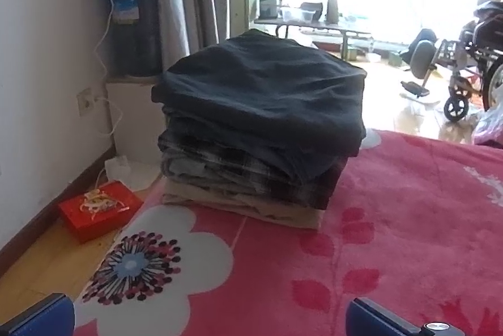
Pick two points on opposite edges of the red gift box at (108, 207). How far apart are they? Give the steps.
Actual size ≈ 24.9 cm
Endpoints: (66, 224), (136, 196)
Size in pixels = √((136 − 66)² + (224 − 196)²) = 75 px
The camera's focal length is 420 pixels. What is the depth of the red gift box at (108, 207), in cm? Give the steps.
Distance from the camera = focal length × actual size / size in pixels = 420 × 24.9 / 75 = 139.4 cm
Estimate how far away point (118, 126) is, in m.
1.607
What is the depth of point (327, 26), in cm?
181.2
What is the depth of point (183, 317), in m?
0.405
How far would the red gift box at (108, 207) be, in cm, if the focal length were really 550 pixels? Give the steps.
Distance from the camera = focal length × actual size / size in pixels = 550 × 24.9 / 75 = 182.6 cm
